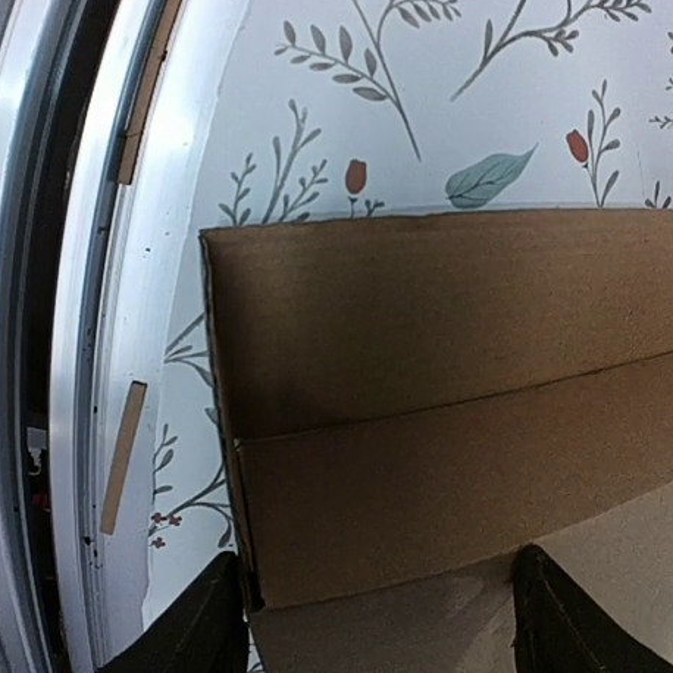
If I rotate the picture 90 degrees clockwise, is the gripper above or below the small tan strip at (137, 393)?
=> below
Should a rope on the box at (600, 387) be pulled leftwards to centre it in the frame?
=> yes
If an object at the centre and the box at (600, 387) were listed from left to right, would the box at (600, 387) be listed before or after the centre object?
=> after
